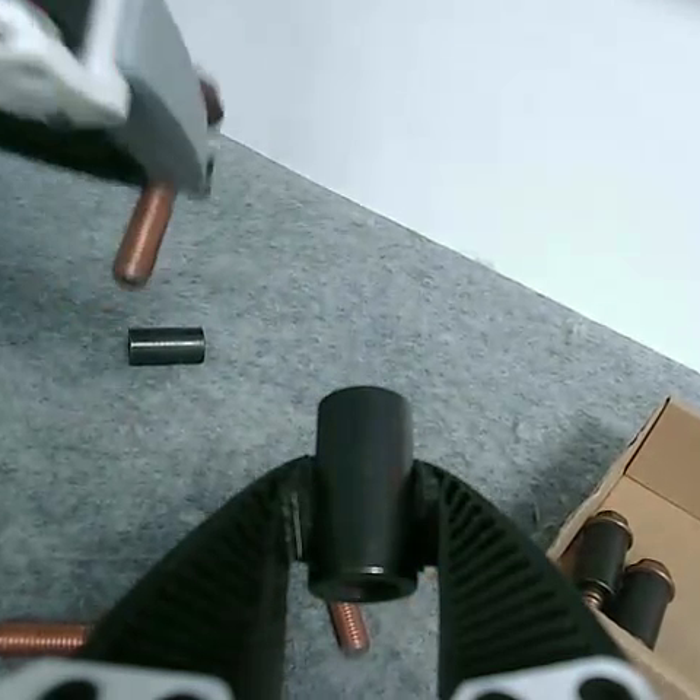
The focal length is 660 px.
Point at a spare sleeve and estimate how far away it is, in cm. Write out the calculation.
Position in the image: (168, 344)
Endpoints: (166, 327), (166, 365)
Span in the image = 365 - 327 = 38 px
Physical span ~ 1.8 cm
Distance from the camera = focal length * physical span / span in the image = 660 * 1.8 / 38 = 31.3 cm
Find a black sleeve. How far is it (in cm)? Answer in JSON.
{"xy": [365, 439], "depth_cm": 12.8}
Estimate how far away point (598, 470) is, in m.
0.336
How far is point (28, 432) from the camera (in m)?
0.261
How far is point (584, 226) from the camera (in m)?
0.452
